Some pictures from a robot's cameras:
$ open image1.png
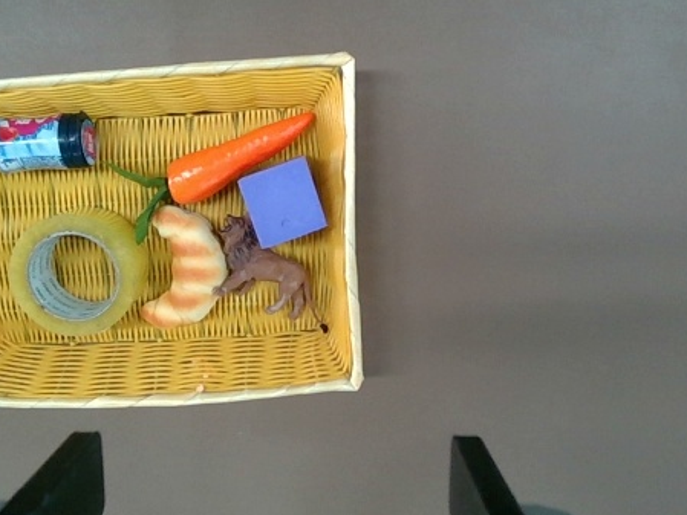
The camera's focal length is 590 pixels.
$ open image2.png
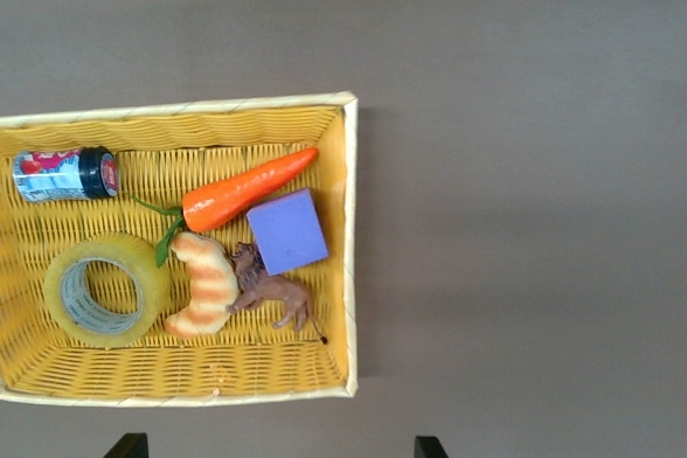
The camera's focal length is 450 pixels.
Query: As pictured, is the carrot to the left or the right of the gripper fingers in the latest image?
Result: left
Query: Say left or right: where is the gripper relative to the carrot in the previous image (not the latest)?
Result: right
